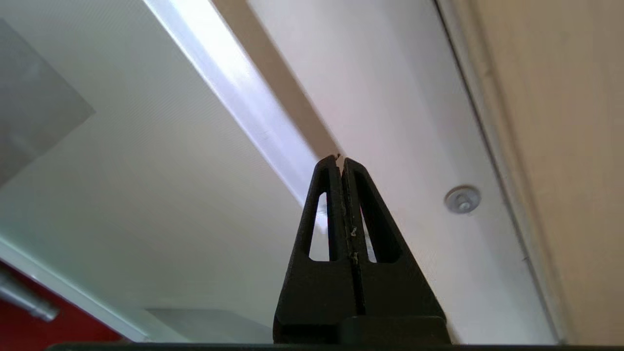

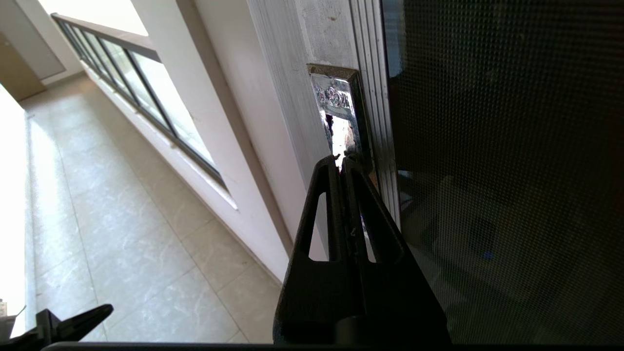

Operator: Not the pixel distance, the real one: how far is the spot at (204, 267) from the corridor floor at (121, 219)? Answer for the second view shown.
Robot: about 105.4 centimeters
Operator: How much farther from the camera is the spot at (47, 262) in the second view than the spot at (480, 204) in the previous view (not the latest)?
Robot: 185.8 centimeters
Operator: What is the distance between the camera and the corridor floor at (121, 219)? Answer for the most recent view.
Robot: about 249.6 centimeters
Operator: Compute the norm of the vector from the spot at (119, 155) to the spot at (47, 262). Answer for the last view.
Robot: about 125.3 centimeters
